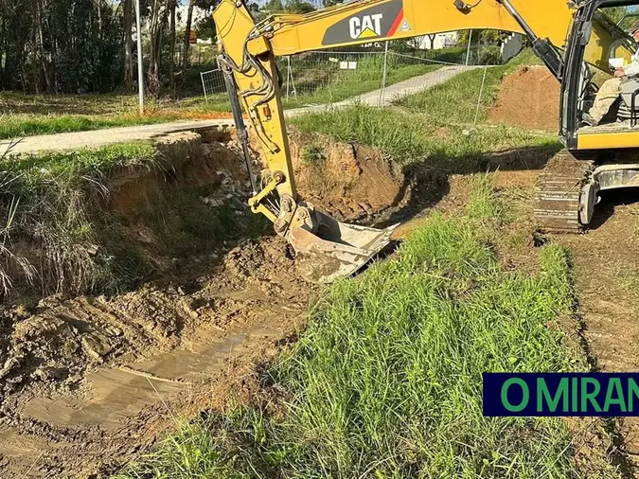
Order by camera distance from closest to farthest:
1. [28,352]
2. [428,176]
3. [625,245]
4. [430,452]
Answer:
[430,452], [28,352], [625,245], [428,176]

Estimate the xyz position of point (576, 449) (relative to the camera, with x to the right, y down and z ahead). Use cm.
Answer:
(129, 105, 326)

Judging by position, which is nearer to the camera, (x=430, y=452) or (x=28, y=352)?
(x=430, y=452)

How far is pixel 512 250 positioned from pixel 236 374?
3528 millimetres

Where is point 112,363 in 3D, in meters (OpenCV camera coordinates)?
(-1.61, 0.96, 4.93)

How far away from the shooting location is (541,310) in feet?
15.9

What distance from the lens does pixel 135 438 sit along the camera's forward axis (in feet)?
12.7

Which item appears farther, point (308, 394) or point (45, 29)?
point (45, 29)

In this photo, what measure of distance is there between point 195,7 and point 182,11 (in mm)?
3785

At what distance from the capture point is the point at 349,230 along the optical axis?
22.8ft

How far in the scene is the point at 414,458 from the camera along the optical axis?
3.26 meters

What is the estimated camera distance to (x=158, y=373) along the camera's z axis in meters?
4.80

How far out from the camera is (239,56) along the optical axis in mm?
6641

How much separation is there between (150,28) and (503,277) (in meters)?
19.6

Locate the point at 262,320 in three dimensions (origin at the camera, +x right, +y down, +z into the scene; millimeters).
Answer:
(-510, 726, 5731)

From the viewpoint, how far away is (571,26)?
21.7ft

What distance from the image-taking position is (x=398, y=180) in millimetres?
9941

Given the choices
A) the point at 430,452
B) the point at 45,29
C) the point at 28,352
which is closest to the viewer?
the point at 430,452

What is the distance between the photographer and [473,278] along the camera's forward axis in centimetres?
560

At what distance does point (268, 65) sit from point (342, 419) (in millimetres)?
4222

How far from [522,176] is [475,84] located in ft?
27.6

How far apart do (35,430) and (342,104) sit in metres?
9.55
